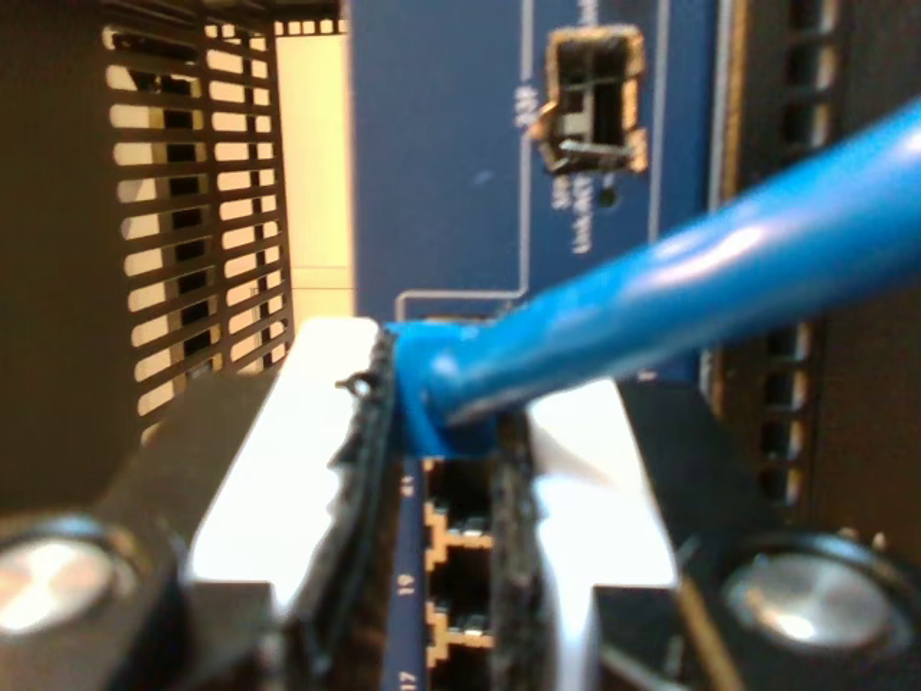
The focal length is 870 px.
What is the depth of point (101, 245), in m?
0.321
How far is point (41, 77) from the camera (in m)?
0.284
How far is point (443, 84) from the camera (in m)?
0.105
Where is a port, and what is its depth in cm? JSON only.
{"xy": [586, 130], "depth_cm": 10.3}
